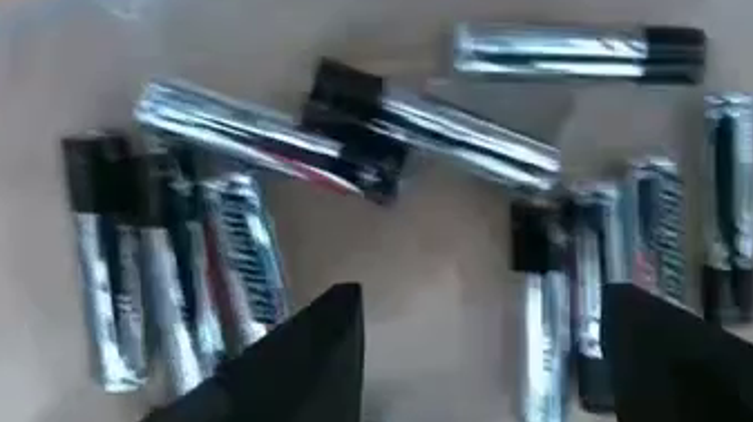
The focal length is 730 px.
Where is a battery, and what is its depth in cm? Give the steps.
Position in the image: (503, 52)
Opposite edges: (452, 50), (704, 56)
Size in pixels = √((704 − 452)² + (56 − 50)²) = 252 px
Physical size ≈ 4.9 cm
Depth = focal length × physical size / size in pixels = 730 × 4.9 / 252 = 14.2 cm
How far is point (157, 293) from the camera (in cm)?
13.8
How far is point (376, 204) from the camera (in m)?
0.144
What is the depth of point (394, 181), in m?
0.139
